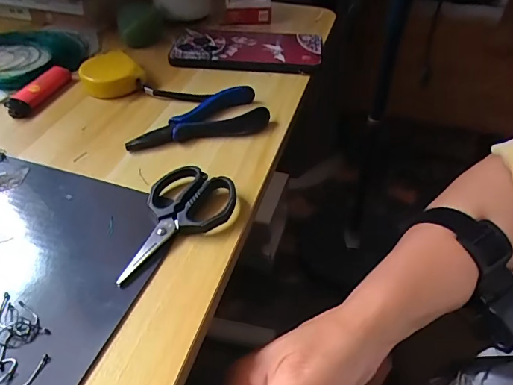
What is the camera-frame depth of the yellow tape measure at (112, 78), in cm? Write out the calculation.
Edge pixels: (77, 74), (145, 74)
Physical span across the view ≈ 6.6 cm
Span in the image = 145 - 77 = 68 px
Focal length ≈ 410 px
Distance from the camera = focal length * physical span / span in the image = 410 * 6.6 / 68 = 39.8 cm
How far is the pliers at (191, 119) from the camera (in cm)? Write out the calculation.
Edge pixels: (125, 144), (268, 123)
Physical span across the view ≈ 12.7 cm
Span in the image = sqrt((268 - 125)^2 + (144 - 123)^2) = 145 px
Distance from the camera = focal length * physical span / span in the image = 410 * 12.7 / 145 = 35.9 cm
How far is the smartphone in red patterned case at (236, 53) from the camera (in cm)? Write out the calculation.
Edge pixels: (171, 46), (321, 54)
Physical span across the view ≈ 16.9 cm
Span in the image = sqrt((321 - 171)^2 + (54 - 46)^2) = 150 px
Distance from the camera = focal length * physical span / span in the image = 410 * 16.9 / 150 = 46.2 cm
